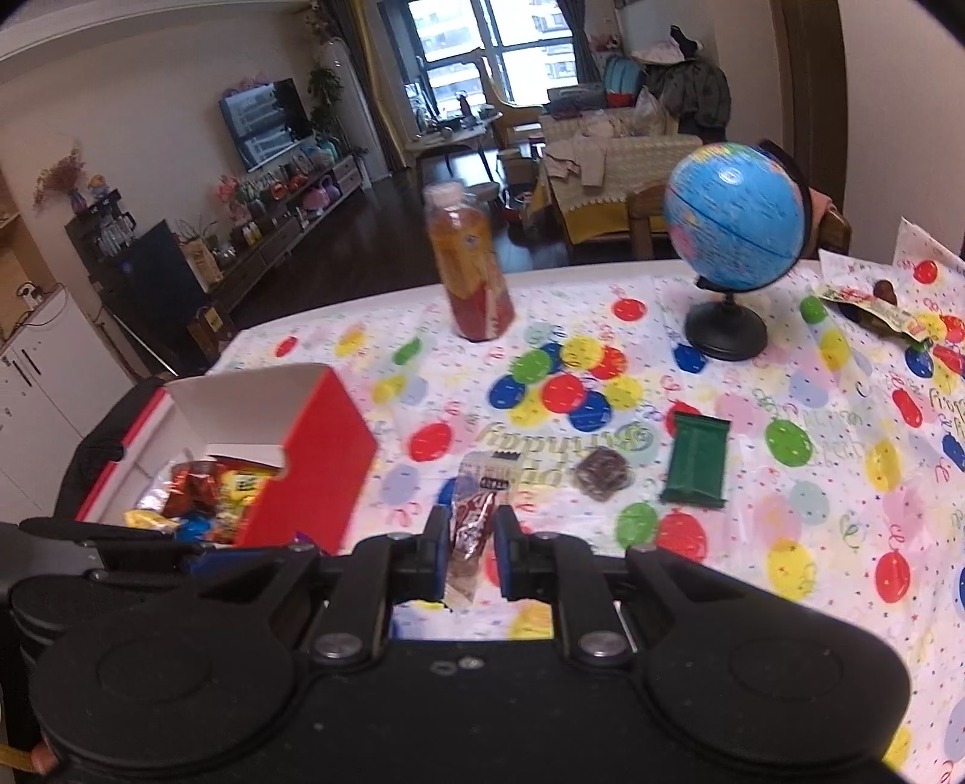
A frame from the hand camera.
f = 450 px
1. Which of these two is further from the camera: the globe at column 735, row 213, the bottle at column 460, row 232? Tell me briefly.
The bottle.
2. What's the camera's distance to the box at column 309, row 428? Answer in centimeters. A rough figure will do. Tell me briefly.
Looks like 35 cm.
3. Does the bottle at column 460, row 232 fit in 3 cm of space side to side?
No.
